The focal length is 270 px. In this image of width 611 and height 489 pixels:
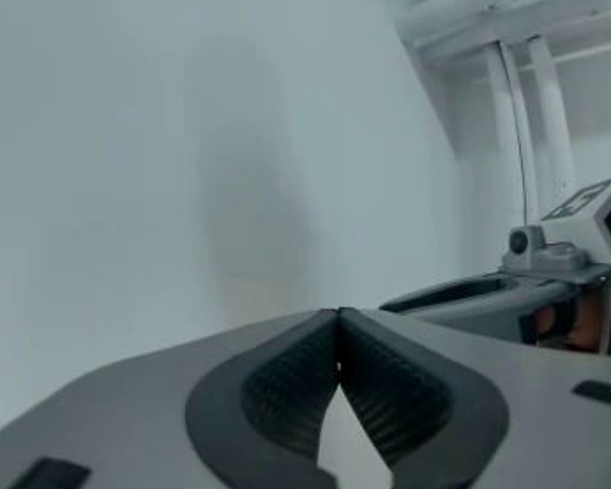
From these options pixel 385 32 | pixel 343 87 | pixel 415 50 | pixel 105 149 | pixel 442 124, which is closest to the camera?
pixel 105 149

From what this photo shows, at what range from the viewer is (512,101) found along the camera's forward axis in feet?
2.388

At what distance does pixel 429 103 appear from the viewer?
3.064ft

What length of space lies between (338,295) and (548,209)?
817 mm

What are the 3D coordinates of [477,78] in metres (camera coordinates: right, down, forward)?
(0.837, -0.789, 0.966)

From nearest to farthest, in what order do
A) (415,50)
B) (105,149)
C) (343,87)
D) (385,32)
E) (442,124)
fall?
(105,149), (343,87), (385,32), (415,50), (442,124)

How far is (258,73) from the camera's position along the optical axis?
1.595 feet

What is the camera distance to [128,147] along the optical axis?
1.208 feet

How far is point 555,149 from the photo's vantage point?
0.636 m

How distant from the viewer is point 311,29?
0.553 metres

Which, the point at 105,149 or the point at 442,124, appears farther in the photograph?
the point at 442,124

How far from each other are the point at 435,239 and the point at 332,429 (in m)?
0.734

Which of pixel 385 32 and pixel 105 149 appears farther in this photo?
pixel 385 32

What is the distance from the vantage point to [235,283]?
1.658 feet

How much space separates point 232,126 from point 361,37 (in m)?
0.559

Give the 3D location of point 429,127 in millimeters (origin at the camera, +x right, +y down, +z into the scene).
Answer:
(504, -464, 932)

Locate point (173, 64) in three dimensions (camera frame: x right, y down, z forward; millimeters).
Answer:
(-245, -306, 385)

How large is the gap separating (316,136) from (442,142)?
0.723 meters

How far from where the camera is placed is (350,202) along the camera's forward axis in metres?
0.674

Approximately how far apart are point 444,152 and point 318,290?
0.845 meters

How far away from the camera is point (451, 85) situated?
106.1 centimetres

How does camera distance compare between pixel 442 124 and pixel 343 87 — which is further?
pixel 442 124

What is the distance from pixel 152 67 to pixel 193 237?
30.1 centimetres
